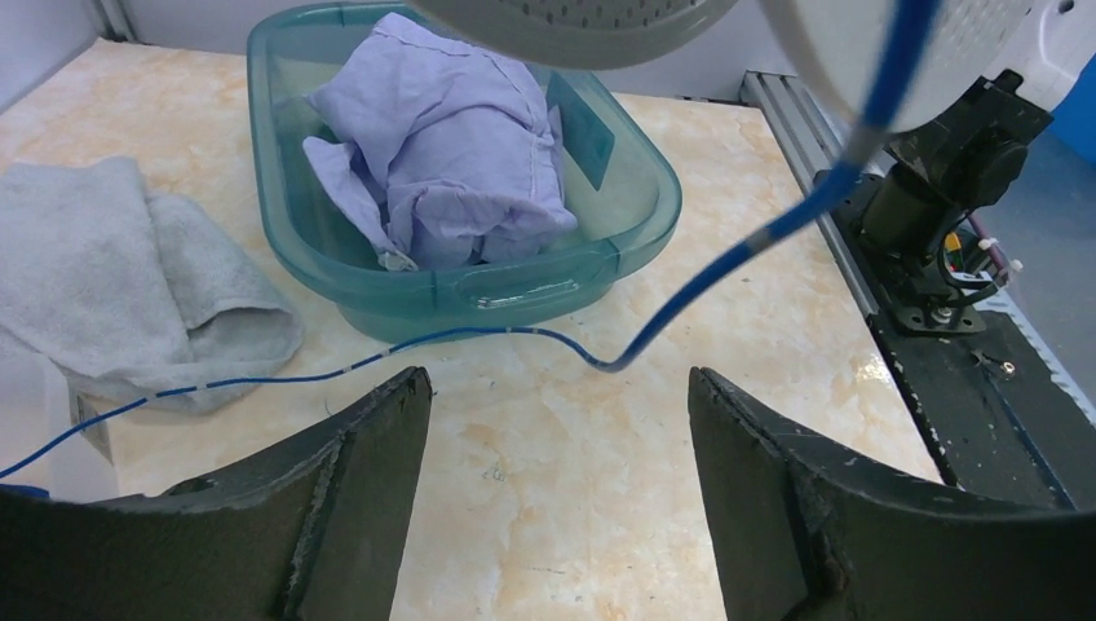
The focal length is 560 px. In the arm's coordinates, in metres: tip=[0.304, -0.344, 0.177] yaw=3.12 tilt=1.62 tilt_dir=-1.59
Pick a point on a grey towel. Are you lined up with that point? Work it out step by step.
Grey towel: at (138, 298)
Where the gripper would land, going straight down: (545, 583)
Error right in the image ≈ -0.233 m
Error up in the image ≈ 0.130 m
Image right, in the arm's axes = (cos(yaw), sin(yaw)) = (cos(3.12), sin(3.12)) = (-1.000, 0.022)
Image up, in the arm's axes = (-sin(yaw), cos(yaw)) = (-0.022, -1.000)
Move = error right × image right + error up × image up = -0.233 × (-1.000, 0.022) + 0.130 × (-0.022, -1.000) = (0.230, -0.135) m
New position = tip + move = (0.304, -0.344) + (0.230, -0.135) = (0.534, -0.479) m
Distance to move = √(0.230² + (-0.135)²) = 0.267 m
Lined up (within 0.02 m)? 0.267 ≥ 0.02, so no
